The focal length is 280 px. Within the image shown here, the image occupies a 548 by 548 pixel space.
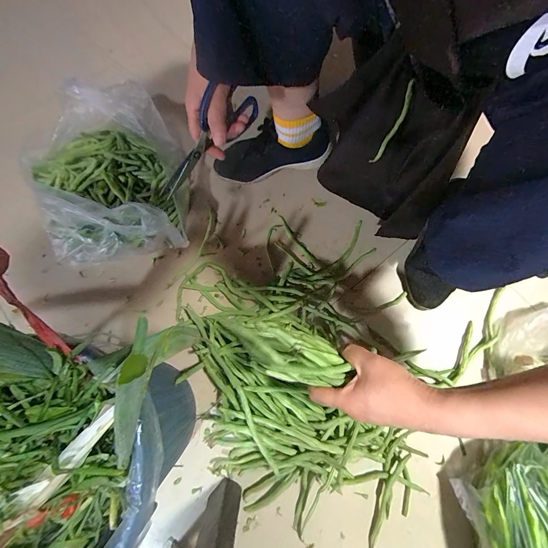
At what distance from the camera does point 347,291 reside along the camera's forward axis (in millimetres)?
546

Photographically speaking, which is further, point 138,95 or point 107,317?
point 107,317

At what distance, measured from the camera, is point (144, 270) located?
0.547 metres

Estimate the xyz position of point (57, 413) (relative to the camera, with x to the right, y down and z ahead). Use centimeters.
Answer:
(-19.6, 12.5, 25.2)

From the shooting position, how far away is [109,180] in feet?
1.646

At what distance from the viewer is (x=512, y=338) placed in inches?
19.12

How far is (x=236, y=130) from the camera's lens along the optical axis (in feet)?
1.247

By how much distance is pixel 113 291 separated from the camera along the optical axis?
21.09 inches

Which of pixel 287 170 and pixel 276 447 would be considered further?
pixel 287 170

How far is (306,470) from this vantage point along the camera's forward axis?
1.417ft

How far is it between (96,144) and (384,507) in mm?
807

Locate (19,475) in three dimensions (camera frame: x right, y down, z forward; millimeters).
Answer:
(-212, 168, 232)

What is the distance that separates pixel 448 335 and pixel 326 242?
0.946 ft

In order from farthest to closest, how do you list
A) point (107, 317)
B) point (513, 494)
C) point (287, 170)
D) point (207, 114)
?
point (287, 170) > point (107, 317) > point (513, 494) > point (207, 114)

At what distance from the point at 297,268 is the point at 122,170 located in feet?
1.253

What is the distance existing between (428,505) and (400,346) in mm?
246

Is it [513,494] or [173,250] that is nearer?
[513,494]

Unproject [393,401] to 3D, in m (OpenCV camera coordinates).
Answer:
(0.118, 0.125, 0.274)

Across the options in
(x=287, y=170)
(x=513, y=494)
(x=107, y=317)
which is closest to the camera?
(x=513, y=494)

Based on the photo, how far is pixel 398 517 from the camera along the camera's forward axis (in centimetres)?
44.1

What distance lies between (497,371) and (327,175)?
1.563ft

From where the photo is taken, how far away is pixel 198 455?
0.458 metres

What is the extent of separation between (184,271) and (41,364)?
308 millimetres
